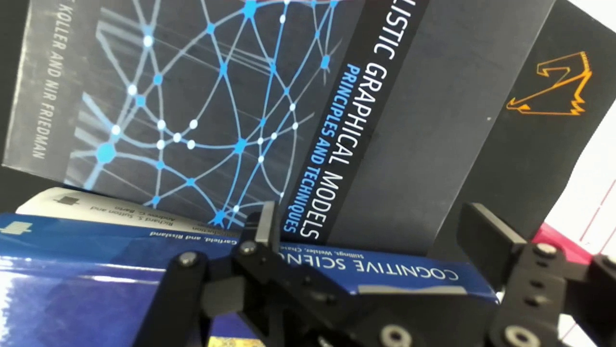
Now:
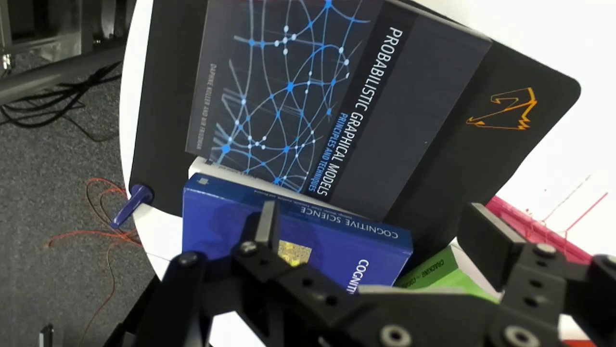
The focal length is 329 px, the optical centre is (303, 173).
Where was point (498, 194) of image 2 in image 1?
[551, 221]
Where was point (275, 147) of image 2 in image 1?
[217, 143]
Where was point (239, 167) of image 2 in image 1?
[136, 195]
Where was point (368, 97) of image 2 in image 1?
[397, 32]
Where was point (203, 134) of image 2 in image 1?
[50, 121]
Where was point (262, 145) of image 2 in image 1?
[188, 141]
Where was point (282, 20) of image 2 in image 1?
out of view
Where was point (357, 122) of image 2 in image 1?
[376, 83]
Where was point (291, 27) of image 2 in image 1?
out of view
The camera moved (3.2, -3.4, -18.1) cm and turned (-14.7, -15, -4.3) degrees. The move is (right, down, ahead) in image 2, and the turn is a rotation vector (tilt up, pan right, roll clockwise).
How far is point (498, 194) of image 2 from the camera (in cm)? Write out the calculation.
In image 1: (551, 221)
Lens distortion: small
Corrected for the turn = (551, 221) rotated by (14.7, 15, 4.3) degrees = (716, 165)
Disparity in x = 716 - 498 = 218 px
Pixels from centre = 716 - 303 = 413 px
Depth = (focal length * move right - pixels from centre * move ahead) / disparity = (329 * 3.2 - 413 * (-18.1)) / 218 = (1052.8 - (-7475.3)) / 218 = 8528.1 / 218 = 39.1 cm
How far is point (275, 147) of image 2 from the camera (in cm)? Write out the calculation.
In image 1: (217, 143)
Lens distortion: small
Corrected for the turn = (217, 143) rotated by (14.7, 15, 4.3) degrees = (309, 53)
Disparity in y = 53 - 147 = -94 px
Pixels from centre = 53 - 173 = -120 px
Depth = (focal length * move down - pixels from centre * move ahead) / disparity = (329 * (-3.4) - (-120) * (-18.1)) / (-94) = (-1118.6 - 2172) / (-94) = -3290.6 / (-94) = 35.0 cm
